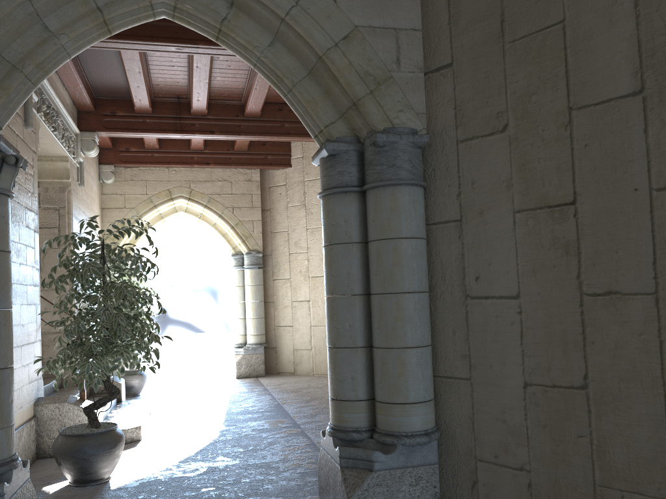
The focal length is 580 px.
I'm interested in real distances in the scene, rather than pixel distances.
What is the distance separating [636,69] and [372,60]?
1.03 metres

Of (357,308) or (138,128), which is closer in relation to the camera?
(357,308)

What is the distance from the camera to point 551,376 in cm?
217

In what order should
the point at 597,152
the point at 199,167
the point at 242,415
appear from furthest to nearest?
the point at 199,167
the point at 242,415
the point at 597,152

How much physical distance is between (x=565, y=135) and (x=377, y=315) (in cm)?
102

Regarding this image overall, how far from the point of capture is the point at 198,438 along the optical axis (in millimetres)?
4481

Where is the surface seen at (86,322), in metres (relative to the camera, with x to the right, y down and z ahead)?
(-1.43, 0.27, 3.36)

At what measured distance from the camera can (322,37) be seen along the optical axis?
7.96 ft

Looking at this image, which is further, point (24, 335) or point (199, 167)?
point (199, 167)

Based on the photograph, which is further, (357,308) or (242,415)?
(242,415)

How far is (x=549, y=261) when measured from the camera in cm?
218

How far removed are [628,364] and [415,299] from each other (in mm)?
836

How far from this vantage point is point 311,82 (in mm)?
2567

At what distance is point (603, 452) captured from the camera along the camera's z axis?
2.03 m

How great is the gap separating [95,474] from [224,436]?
4.18 feet

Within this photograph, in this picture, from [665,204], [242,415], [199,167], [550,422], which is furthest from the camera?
[199,167]

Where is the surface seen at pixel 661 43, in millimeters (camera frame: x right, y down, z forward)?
(1080, -766, 1892)

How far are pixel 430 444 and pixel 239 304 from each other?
601 centimetres

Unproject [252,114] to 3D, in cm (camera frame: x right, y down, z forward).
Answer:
(-91, -182, 645)

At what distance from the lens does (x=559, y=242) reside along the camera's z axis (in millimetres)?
2150

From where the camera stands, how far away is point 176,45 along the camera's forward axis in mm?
4182

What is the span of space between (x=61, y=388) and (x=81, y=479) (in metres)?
2.37

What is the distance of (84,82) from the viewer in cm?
552
